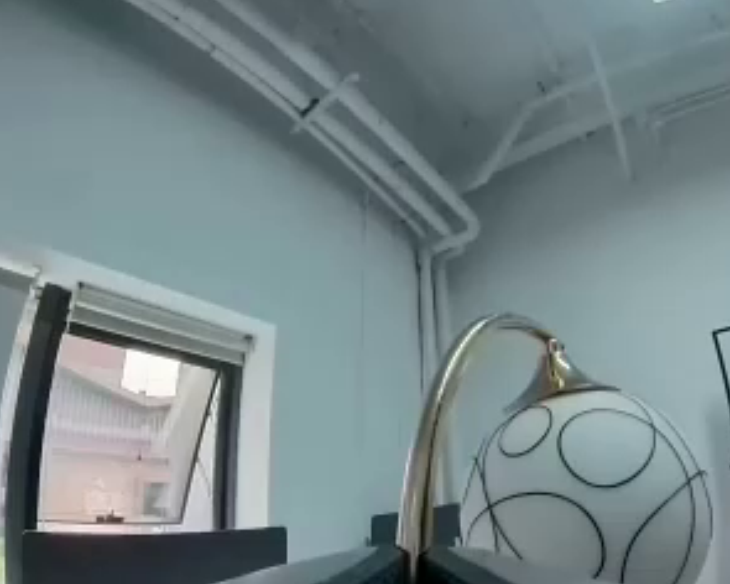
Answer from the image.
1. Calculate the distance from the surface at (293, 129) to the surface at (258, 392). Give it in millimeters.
1343
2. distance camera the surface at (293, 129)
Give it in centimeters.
195.9
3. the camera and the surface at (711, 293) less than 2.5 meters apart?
yes
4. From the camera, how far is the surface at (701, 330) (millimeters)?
1543
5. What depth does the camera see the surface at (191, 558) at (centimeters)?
91.2
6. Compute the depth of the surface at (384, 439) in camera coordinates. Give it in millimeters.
1822
